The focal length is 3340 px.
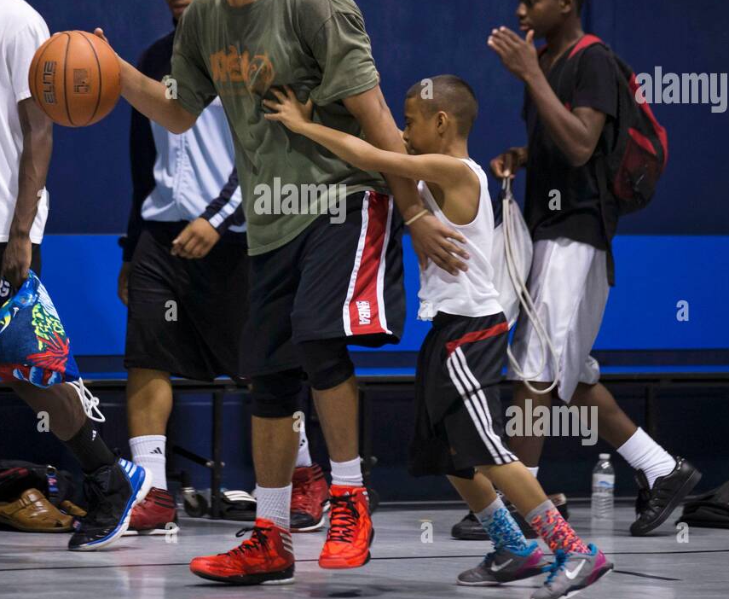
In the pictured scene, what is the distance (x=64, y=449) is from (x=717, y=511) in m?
2.91

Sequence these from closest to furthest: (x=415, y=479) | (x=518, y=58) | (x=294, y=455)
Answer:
(x=294, y=455)
(x=518, y=58)
(x=415, y=479)

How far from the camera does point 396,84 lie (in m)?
15.6

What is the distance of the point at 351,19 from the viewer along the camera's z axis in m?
9.15

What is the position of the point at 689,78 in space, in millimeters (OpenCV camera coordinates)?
(1571, -1066, 16173)

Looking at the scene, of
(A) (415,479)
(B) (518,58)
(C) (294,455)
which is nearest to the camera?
(C) (294,455)

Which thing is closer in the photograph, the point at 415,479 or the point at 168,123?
the point at 168,123

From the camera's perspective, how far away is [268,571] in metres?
9.31

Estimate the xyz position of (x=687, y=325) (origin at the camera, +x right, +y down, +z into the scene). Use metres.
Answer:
(1.51, 0.12, 15.65)

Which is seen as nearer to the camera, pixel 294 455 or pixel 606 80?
pixel 294 455

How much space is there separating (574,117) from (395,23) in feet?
13.0

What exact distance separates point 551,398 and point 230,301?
4.34 ft

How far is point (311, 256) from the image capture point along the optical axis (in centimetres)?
907

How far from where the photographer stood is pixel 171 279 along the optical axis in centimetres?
1220

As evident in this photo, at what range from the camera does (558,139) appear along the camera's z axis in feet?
38.6

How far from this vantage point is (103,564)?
401 inches

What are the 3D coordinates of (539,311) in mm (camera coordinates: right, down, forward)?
(629, 44, 12048)

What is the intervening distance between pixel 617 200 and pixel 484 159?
11.9ft

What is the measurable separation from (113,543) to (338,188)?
2335 mm

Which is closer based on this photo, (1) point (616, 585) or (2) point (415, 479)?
(1) point (616, 585)

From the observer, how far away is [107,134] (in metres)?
15.0

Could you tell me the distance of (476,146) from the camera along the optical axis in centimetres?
1578

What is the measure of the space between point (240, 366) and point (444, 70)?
663cm
